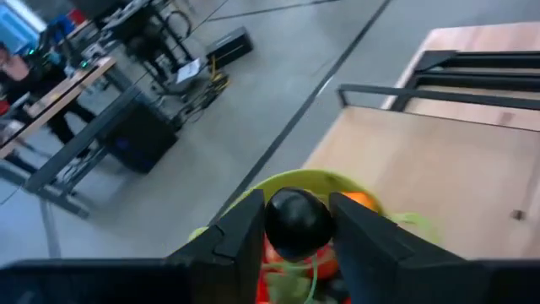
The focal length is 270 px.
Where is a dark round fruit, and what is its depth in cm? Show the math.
Pixel: (299, 223)
Edge pixels: (275, 193), (316, 250)
Apparent span = sqrt((316 - 275)^2 + (250 - 193)^2) = 70 px
Actual span ≈ 2.4 cm
Depth = focal length * actual span / apparent span = 270 * 2.4 / 70 = 9.3 cm
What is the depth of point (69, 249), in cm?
229.3
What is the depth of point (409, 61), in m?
1.885
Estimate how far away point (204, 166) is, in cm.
218.7
